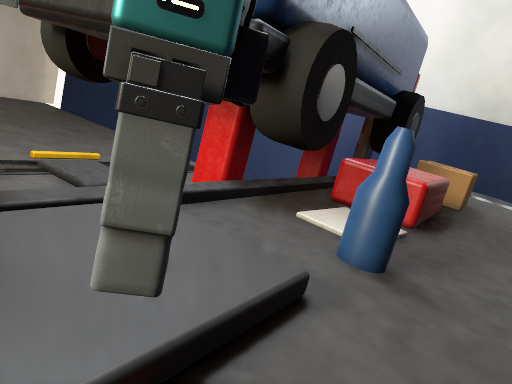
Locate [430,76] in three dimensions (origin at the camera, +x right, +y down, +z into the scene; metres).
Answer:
(2.051, -1.358, 4.822)

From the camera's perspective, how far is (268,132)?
144.0 centimetres

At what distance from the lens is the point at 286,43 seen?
127.7cm

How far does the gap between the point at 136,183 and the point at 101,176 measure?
425.0cm

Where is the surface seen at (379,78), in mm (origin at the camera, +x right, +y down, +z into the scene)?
(665, -611, 2209)

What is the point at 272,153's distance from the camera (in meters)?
5.952

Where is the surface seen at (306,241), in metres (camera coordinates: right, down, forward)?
(0.104, 0.102, 0.848)

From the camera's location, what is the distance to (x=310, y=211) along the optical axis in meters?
1.054

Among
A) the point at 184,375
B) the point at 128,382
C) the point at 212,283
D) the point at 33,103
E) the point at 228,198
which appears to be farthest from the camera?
the point at 33,103

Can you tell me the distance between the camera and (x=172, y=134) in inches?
6.17

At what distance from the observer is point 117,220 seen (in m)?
0.158

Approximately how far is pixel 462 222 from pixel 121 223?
1.718m

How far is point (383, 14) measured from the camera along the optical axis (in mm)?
1921

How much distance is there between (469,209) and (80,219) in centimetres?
205.5

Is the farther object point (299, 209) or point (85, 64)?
point (85, 64)

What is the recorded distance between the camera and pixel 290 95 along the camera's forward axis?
4.202ft

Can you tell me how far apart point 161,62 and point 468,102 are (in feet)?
17.018

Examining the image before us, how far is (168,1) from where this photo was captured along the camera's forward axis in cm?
15.9

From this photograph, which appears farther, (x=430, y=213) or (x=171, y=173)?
(x=430, y=213)

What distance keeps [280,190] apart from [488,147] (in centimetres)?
415.8

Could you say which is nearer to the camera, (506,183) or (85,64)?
(85,64)

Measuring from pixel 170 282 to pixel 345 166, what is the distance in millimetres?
964

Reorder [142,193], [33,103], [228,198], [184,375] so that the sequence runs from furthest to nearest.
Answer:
[33,103]
[228,198]
[184,375]
[142,193]
